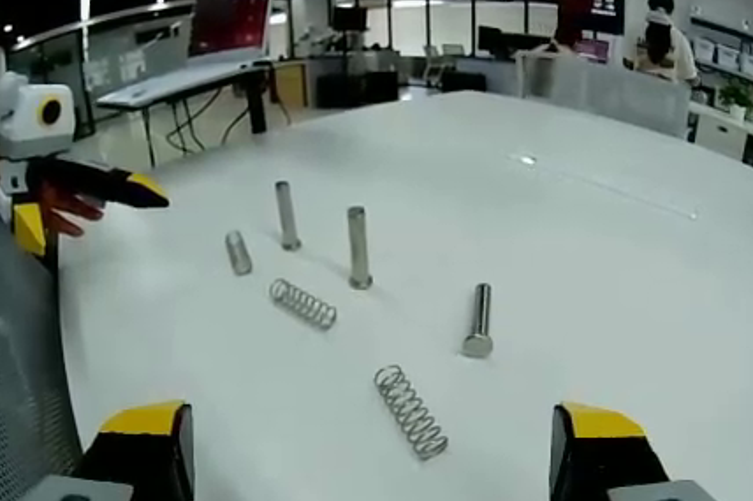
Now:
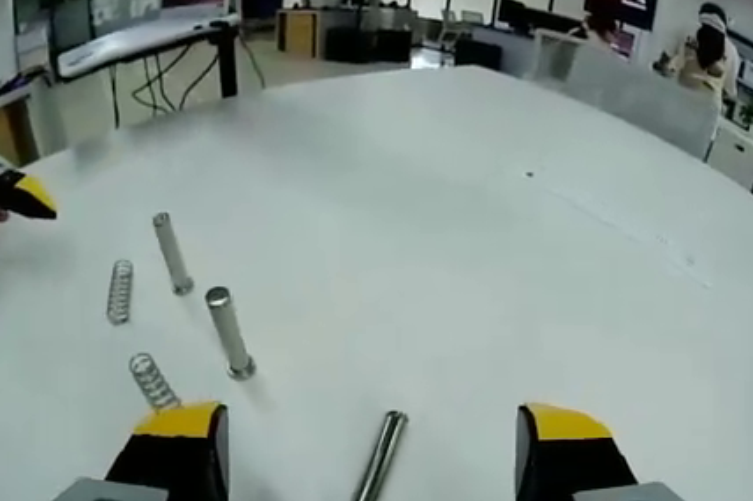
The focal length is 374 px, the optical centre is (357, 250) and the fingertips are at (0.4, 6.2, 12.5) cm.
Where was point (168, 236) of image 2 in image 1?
[286, 199]
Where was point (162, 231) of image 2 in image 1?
[282, 194]
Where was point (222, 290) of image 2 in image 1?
[356, 210]
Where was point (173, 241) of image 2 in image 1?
[289, 204]
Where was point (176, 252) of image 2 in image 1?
[291, 213]
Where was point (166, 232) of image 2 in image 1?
[285, 196]
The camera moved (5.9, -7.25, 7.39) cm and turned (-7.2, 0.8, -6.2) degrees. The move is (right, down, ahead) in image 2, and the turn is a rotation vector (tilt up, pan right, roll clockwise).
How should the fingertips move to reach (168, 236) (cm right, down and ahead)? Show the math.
In image 1: (286, 199)
Lens distortion: too large to triangulate
Depth by eye ≈ 20.4 cm
Right of the camera ≈ -11.4 cm
Down from the camera ≈ -0.8 cm
From the fingertips = (right, down, depth) − fingertips = (-11.4, -0.8, 20.4) − (0.4, 6.2, 12.5) = (-11.8, -7.0, 7.9) cm
Between the fingers? no
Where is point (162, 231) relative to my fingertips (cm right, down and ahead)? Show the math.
In image 1: (282, 194)
Lens distortion: too large to triangulate
Depth by eye ≈ 20.0 cm
Right of the camera ≈ -11.6 cm
Down from the camera ≈ -1.1 cm
From the fingertips = (right, down, depth) − fingertips = (-11.6, -1.1, 20.0) − (0.4, 6.2, 12.5) = (-12.0, -7.3, 7.5) cm
Between the fingers? no
